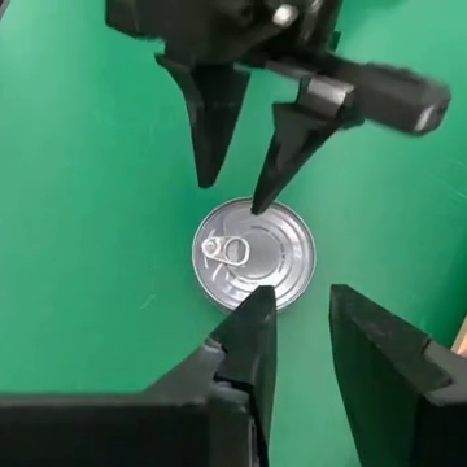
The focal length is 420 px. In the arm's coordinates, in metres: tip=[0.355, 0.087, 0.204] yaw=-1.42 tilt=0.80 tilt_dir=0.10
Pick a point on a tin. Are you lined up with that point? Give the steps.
Tin: at (254, 253)
Going straight down, the gripper lands at: (257, 384)
Error right in the picture ~ -0.005 m
Error up in the picture ~ 0.079 m
Picture right, in the arm's axes = (cos(yaw), sin(yaw)) = (cos(-1.42), sin(-1.42)) = (0.150, -0.989)
Picture up, in the arm's axes = (-sin(yaw), cos(yaw)) = (0.989, 0.150)
Move = error right * picture right + error up * picture up = -0.005 * (0.150, -0.989) + 0.079 * (0.989, 0.150) = (0.077, 0.017) m
Target = tip + move = (0.355, 0.087) + (0.077, 0.017) = (0.432, 0.104) m
Length of the move = sqrt(0.077**2 + 0.017**2) = 0.079 m
Lined up (within 0.02 m)? 0.079 >= 0.02, so no
